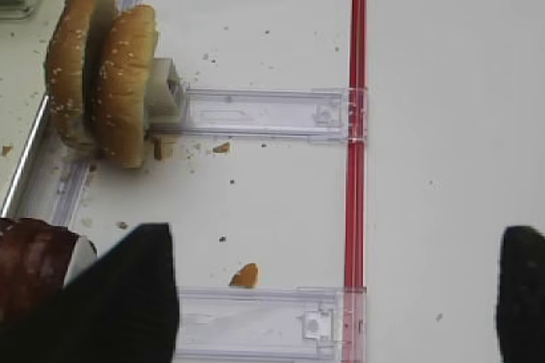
Project the fingertip-to-patties vector onto the approach axis: how long is it? Round it. 14 cm
Test item: indicate whether the patties is located left or right of the gripper. left
